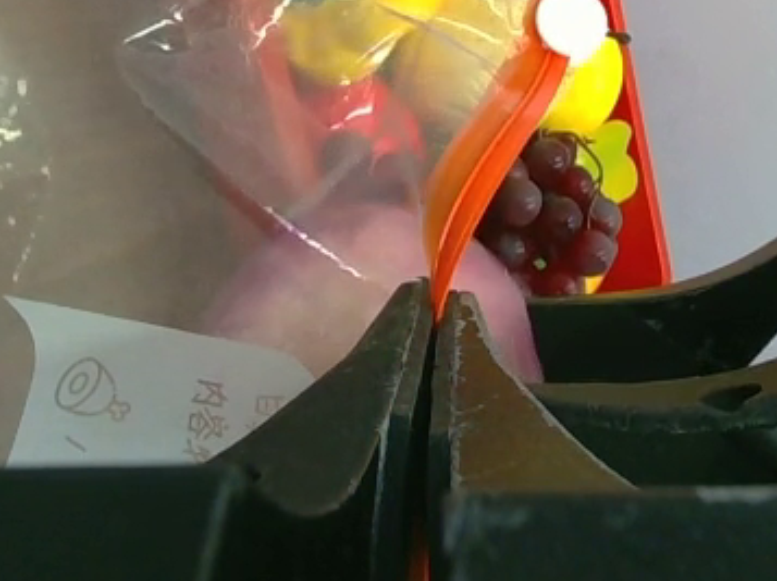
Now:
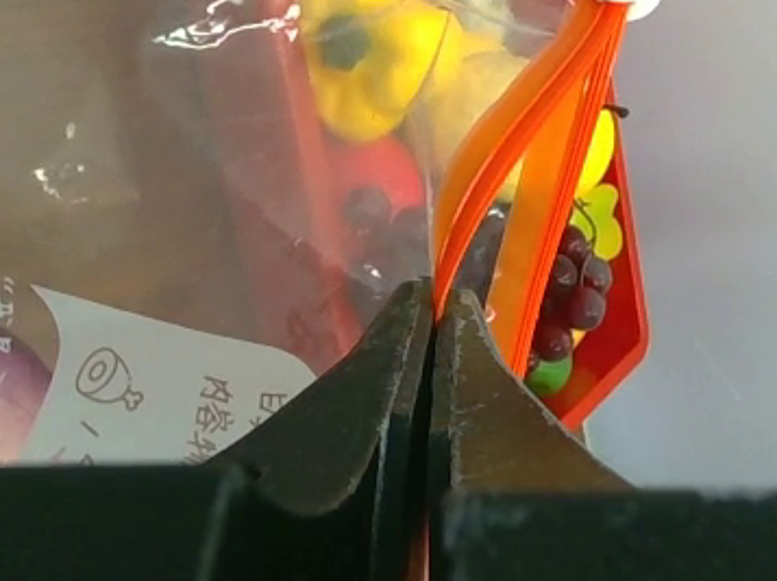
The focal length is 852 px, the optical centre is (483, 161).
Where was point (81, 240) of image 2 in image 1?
[42, 203]
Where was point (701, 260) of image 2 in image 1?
[725, 195]
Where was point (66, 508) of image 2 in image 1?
on the gripper
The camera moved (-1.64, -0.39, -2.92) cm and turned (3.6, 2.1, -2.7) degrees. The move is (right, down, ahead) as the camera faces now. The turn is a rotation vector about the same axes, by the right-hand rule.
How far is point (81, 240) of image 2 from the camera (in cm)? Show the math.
Same point in image 1: (42, 203)
Lens distortion: small
Without the rotation = (42, 203) rotated by (-3.6, -2.1, 2.7) degrees = (-3, 236)
Parallax in x = -3 - 81 = -84 px
Pixels from centre = -3 - 483 = -486 px
Depth = (focal length · move right - pixels from centre · move ahead) / parallax = (852 · (-1.64) - (-486) · (-2.92)) / (-84) = (-1397.28 - 1419.12) / (-84) = -2816.4 / (-84) = 33.5 cm
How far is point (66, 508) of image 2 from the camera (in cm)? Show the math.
Same point in image 1: it moves with the camera, so can't triangulate
Depth ≈ 3.2 cm
